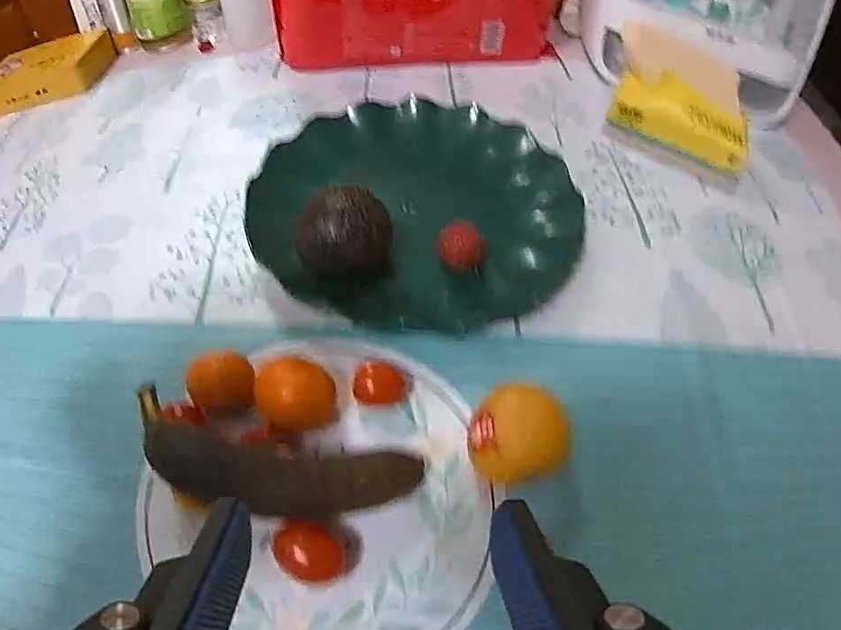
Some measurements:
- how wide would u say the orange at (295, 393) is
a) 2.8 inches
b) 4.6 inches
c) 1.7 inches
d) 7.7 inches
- c
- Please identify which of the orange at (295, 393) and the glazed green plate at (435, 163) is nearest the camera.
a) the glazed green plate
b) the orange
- b
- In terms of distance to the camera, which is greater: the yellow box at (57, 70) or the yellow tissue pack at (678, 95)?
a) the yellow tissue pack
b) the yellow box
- b
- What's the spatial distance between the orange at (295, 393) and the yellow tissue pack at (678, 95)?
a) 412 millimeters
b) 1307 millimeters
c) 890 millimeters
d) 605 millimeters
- a
